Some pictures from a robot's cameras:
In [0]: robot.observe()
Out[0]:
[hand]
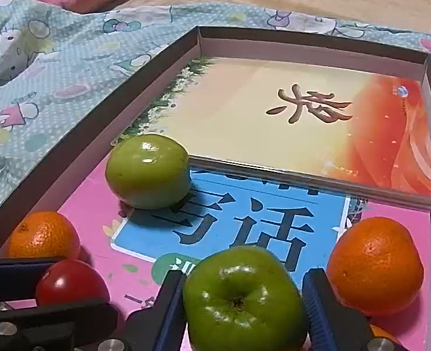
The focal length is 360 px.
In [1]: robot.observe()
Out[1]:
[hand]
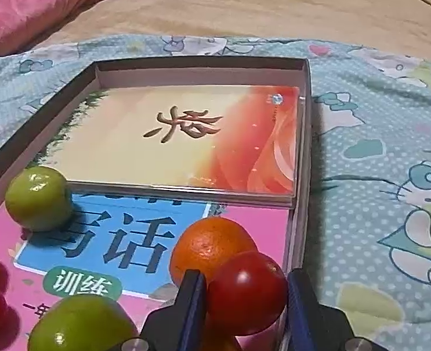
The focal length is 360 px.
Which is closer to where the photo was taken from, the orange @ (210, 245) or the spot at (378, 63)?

The orange @ (210, 245)

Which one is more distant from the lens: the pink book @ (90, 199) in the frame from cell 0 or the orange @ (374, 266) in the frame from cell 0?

The pink book

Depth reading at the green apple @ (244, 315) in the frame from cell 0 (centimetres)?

9.3 centimetres

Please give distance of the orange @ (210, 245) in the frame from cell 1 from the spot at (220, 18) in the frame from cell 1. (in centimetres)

48.7 centimetres

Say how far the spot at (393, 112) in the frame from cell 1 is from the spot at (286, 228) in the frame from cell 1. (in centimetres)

17.1 centimetres

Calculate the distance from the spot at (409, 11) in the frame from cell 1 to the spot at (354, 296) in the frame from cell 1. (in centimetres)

65.5 centimetres

